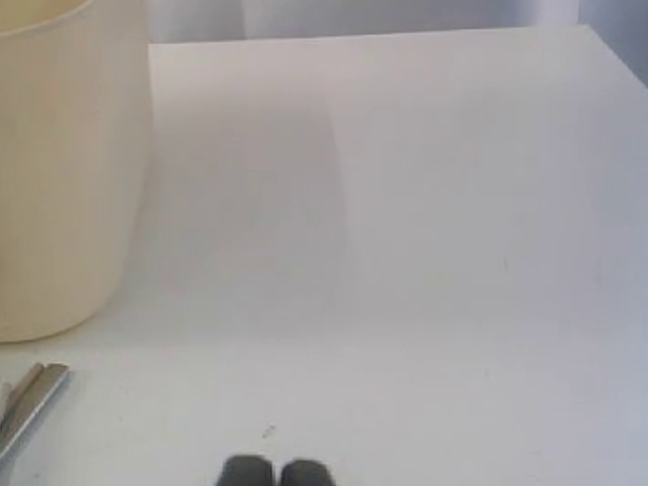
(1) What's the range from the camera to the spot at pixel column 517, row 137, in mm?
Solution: 538mm
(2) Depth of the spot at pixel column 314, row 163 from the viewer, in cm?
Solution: 52.1cm
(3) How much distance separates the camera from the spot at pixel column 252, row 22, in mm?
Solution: 753mm
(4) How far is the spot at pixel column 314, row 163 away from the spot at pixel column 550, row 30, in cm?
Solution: 25.6cm
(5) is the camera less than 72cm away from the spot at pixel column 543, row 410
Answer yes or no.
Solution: Yes
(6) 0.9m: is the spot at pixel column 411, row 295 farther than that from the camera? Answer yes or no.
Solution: No
